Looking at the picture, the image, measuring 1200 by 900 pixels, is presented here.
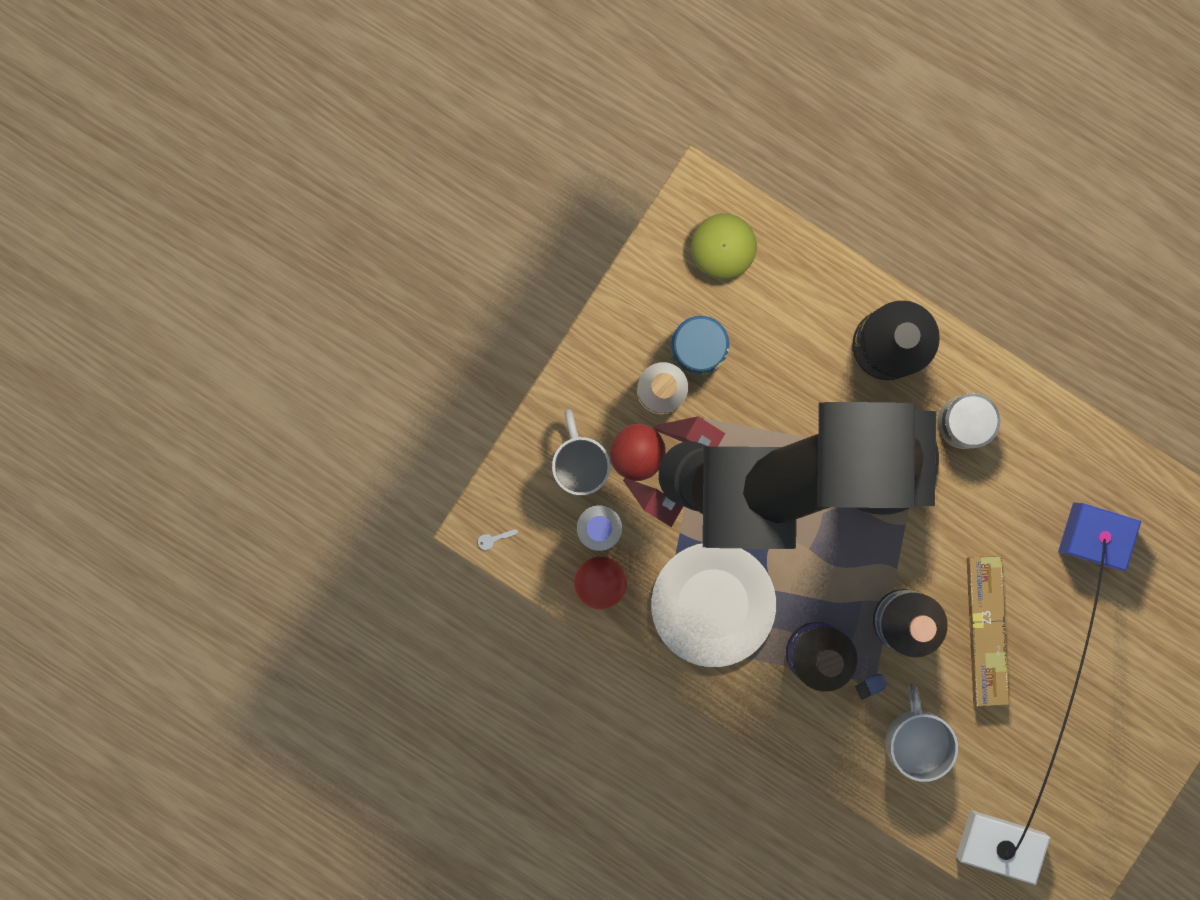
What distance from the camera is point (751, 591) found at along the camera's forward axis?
4928mm

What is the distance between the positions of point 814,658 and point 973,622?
0.285m

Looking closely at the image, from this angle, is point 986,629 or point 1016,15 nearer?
point 986,629

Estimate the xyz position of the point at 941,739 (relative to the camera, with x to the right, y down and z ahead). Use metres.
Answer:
(0.419, 0.355, 4.930)

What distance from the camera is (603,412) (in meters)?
4.937

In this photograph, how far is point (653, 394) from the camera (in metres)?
4.748

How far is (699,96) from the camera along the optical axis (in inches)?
219.38

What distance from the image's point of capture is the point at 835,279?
194.42 inches

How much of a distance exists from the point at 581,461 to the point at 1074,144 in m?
1.032

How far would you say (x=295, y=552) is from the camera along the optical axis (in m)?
5.567

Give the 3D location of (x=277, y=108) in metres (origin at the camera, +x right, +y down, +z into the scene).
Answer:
(-0.447, -0.474, 5.572)

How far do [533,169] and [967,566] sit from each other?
3.271ft

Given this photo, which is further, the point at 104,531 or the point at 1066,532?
the point at 104,531

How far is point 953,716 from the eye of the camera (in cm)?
493.4

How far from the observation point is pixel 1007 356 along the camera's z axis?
4.938 m

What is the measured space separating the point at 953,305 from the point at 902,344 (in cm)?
95.7
